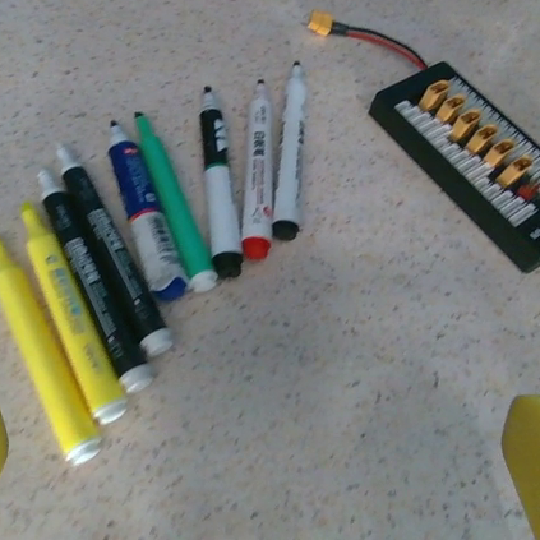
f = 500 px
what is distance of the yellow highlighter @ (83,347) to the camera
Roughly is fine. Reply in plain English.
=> It's about 0.23 m away.
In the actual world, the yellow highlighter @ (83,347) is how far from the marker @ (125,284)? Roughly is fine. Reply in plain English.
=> The distance is about 0.04 m.
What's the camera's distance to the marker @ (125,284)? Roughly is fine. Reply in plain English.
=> About 0.24 m from the camera.
